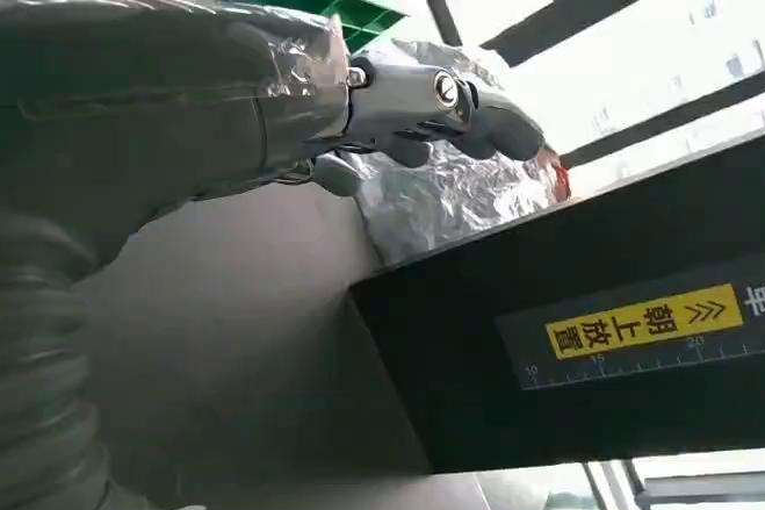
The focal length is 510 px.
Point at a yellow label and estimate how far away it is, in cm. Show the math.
Position in the image: (694, 313)
Edges: (551, 344), (738, 304)
Apparent size = sqrt((738 - 551)^2 + (344 - 304)^2) = 191 px
True size ≈ 8.5 cm
Depth = focal length * true size / apparent size = 510 * 8.5 / 191 = 22.7 cm
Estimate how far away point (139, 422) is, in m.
0.20
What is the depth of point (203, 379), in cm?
22.3
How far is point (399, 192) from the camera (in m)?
0.37
